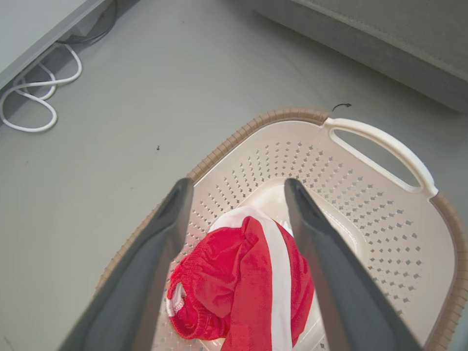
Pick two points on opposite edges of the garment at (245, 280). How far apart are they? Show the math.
Physical size ≈ 16.5 cm
Edge pixels: (182, 261), (311, 301)
Apparent size = √((311 - 182)² + (301 - 261)²) = 135 px
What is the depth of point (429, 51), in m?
0.28
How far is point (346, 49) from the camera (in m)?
0.38
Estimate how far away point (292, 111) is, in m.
0.24
